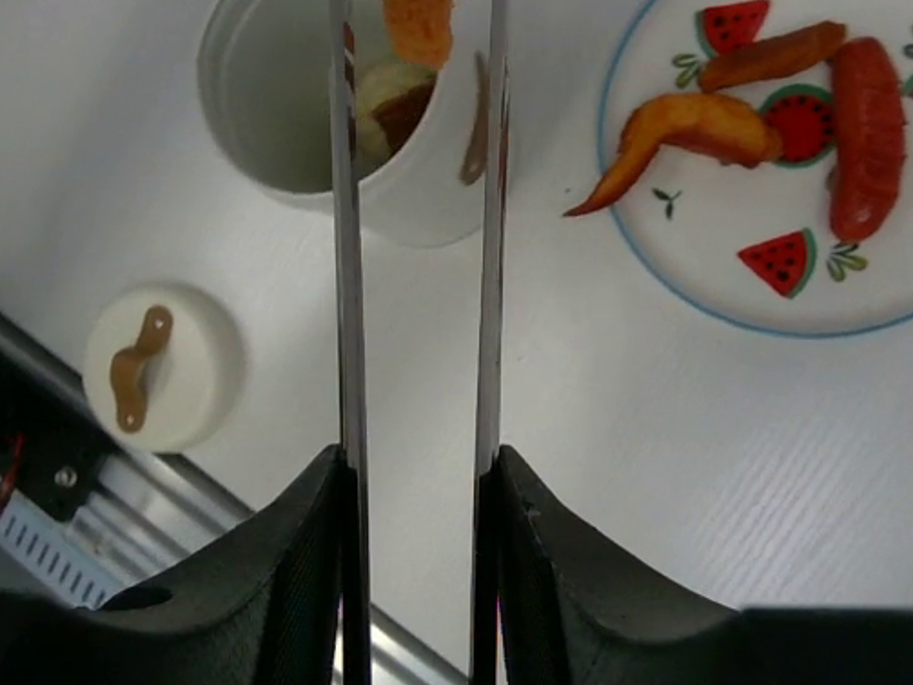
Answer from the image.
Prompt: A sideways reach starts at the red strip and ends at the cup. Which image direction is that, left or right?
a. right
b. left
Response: b. left

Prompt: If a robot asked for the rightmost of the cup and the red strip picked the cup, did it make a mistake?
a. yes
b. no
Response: a. yes

